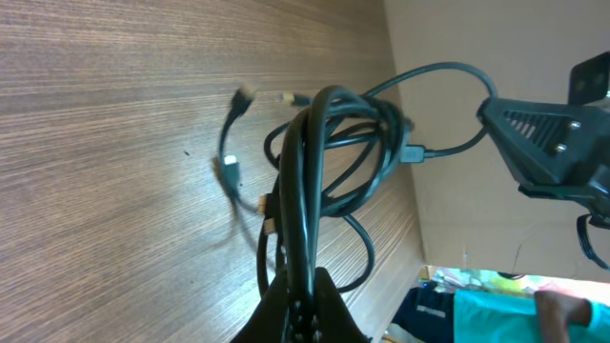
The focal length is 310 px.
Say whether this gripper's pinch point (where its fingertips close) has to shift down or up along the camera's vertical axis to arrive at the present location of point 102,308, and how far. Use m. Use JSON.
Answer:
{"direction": "down", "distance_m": 0.084}

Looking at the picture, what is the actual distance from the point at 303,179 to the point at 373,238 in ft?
1.99

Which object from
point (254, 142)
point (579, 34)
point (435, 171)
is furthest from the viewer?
point (435, 171)

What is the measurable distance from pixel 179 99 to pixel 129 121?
6.0 cm

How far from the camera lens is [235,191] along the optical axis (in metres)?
0.38

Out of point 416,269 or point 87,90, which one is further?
point 416,269

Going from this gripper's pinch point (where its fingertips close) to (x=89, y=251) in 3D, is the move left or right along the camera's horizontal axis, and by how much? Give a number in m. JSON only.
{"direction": "left", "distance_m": 0.183}

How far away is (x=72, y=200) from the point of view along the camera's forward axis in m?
0.25

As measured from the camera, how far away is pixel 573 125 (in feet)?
0.78

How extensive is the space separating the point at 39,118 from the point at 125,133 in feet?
0.20

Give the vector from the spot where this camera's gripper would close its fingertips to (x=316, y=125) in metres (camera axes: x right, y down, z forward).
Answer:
(0.004, -0.048, 0.001)

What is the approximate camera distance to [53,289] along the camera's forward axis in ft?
0.79

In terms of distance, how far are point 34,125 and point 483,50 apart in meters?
0.80

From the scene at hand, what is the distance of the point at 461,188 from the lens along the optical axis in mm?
802

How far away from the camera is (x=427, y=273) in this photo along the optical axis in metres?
0.92

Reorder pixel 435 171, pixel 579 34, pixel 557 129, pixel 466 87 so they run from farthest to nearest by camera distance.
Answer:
1. pixel 435 171
2. pixel 466 87
3. pixel 579 34
4. pixel 557 129

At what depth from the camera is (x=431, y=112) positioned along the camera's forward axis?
0.79 metres

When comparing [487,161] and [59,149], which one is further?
[487,161]

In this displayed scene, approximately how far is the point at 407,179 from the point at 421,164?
0.203 feet

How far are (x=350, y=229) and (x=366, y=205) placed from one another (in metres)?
0.08

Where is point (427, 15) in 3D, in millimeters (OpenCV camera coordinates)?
(291, -375, 733)

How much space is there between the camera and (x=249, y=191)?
1.313 feet

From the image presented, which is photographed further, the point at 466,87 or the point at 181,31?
the point at 466,87

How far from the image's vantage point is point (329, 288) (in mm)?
77

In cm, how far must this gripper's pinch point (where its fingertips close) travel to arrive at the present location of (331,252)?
45.8

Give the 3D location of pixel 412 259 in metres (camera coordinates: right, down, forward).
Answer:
(0.286, 0.234, 0.827)

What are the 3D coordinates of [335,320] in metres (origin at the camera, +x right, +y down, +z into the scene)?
(0.006, 0.030, 0.062)
